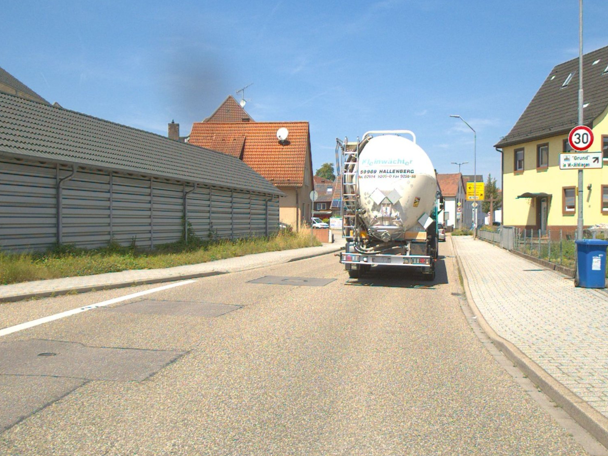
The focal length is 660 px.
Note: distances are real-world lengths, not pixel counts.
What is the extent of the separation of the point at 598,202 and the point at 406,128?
2609 centimetres

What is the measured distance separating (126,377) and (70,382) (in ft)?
1.79

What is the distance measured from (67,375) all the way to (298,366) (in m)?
2.41

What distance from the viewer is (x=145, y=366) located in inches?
285

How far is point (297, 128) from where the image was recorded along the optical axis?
52.7 meters

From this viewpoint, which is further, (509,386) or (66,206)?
(66,206)

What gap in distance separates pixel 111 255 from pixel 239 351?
1275cm

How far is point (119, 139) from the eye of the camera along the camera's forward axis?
24.5 meters

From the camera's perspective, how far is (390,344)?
8755 mm

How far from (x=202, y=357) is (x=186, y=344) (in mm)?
818

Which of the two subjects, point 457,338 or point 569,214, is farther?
point 569,214

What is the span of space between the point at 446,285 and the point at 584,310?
6301 mm

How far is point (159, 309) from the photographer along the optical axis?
11677 millimetres

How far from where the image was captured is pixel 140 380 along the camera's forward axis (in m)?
6.62

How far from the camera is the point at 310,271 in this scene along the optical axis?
71.6 feet

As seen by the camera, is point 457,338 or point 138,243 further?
point 138,243

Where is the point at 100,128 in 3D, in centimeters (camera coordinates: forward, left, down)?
(2394, 732, -341)

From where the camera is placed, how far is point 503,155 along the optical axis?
158ft

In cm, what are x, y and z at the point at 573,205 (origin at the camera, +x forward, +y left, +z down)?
(3987, -1653, -132)

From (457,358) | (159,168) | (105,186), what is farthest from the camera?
(159,168)

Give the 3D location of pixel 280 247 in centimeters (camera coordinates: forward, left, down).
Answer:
(3438, 120, 95)

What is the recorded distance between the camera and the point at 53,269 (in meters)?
15.8

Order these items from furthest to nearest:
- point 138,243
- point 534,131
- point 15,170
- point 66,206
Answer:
point 534,131
point 138,243
point 66,206
point 15,170
